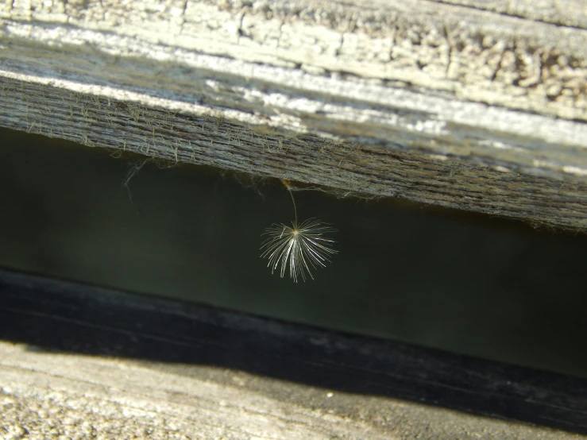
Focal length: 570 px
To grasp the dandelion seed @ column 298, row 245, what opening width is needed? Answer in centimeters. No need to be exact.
1 centimeter
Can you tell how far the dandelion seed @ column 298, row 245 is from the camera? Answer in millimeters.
79 millimeters
